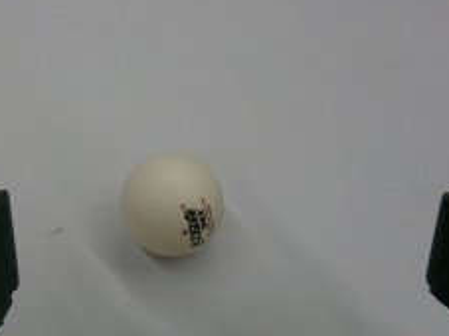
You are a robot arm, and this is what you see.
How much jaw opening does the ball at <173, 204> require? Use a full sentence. From the image, the width of the ball at <173, 204> is estimated at 3.7 cm.
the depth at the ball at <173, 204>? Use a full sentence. From the viewpoint of this photo, the ball at <173, 204> is 15.0 cm away.
